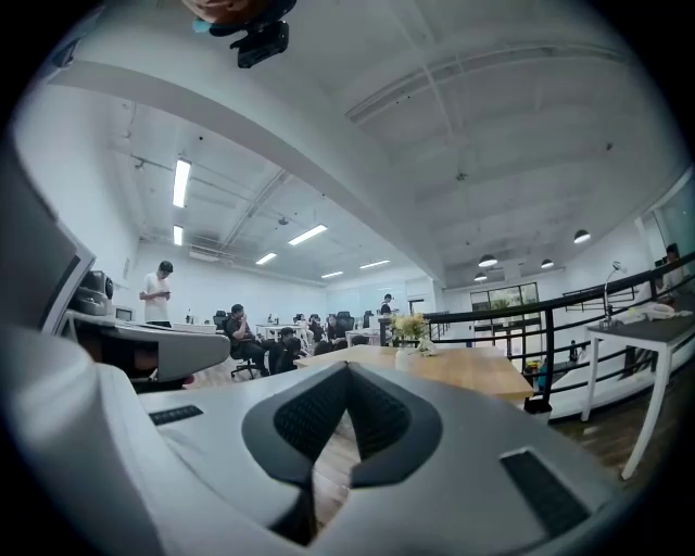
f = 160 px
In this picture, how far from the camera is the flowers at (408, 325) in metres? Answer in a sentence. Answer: From the viewpoint of this photo, the flowers at (408, 325) is 0.81 meters away.
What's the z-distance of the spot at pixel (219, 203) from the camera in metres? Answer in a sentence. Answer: In this image, the depth of the spot at pixel (219, 203) is roughly 3.02 meters.
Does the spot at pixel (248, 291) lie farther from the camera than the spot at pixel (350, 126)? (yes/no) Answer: yes
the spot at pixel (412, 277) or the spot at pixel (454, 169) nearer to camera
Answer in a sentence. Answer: Between the spot at pixel (412, 277) and the spot at pixel (454, 169), the one more in the foreground is the spot at pixel (454, 169).
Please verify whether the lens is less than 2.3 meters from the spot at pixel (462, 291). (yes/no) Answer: no
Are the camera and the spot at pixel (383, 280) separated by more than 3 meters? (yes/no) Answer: yes
